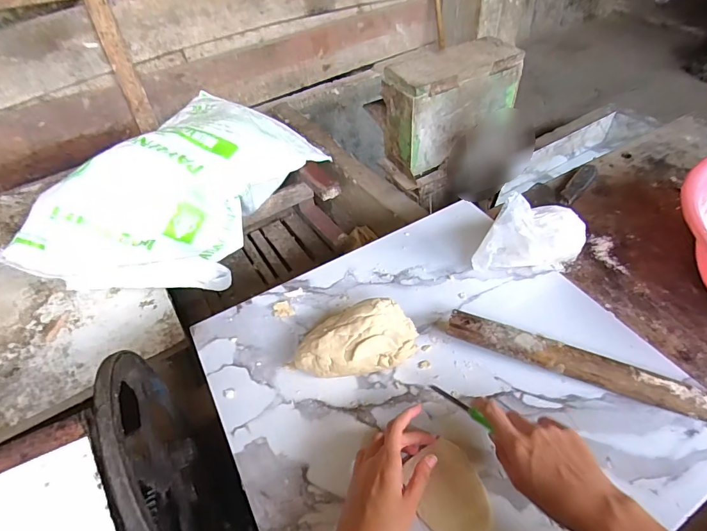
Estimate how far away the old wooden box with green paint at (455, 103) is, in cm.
106.2
